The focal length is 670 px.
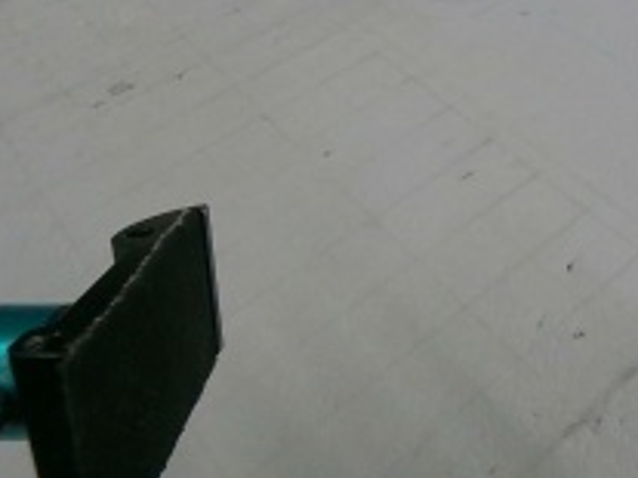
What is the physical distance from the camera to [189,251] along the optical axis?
96 mm

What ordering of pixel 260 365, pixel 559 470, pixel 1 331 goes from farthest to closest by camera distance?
pixel 260 365 → pixel 559 470 → pixel 1 331

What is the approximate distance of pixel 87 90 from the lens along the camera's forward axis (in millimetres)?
246

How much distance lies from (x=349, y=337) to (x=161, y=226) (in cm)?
8.9

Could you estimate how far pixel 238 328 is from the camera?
179 millimetres

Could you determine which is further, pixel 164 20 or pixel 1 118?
pixel 164 20

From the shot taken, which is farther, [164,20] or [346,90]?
[164,20]

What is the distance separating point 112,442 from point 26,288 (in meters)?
0.136

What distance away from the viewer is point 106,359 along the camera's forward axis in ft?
0.241

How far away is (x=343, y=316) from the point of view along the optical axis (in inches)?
6.96

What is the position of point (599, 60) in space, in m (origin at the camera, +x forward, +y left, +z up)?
(0.222, -0.098, 0.062)

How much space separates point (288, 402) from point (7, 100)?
16.0 centimetres

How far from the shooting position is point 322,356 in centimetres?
17.0

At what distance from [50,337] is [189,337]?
0.027m

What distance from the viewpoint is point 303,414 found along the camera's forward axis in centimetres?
16.2

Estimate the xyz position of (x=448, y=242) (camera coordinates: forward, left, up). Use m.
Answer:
(0.186, -0.037, -0.001)

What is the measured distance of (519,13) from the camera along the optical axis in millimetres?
242

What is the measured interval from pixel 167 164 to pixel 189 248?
12.9cm

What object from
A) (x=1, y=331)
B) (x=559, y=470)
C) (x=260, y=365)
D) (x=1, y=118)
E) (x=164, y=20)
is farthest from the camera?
(x=164, y=20)

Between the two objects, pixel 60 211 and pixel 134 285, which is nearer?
pixel 134 285

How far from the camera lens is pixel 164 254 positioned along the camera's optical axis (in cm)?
8.8

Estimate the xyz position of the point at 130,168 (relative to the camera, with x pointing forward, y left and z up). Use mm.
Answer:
(220, 59, 23)

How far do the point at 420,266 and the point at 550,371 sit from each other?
4.4 cm
